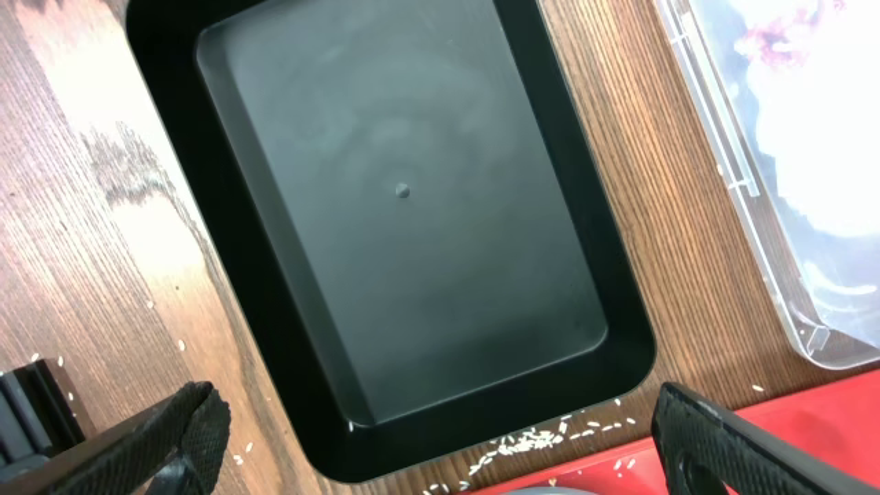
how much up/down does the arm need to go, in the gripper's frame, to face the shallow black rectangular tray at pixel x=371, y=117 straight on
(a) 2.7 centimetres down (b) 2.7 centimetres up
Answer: b
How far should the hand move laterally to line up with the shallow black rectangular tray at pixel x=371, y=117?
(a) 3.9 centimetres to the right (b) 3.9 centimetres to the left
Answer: b
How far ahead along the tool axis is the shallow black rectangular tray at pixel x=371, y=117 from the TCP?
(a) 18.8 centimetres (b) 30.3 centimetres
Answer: a
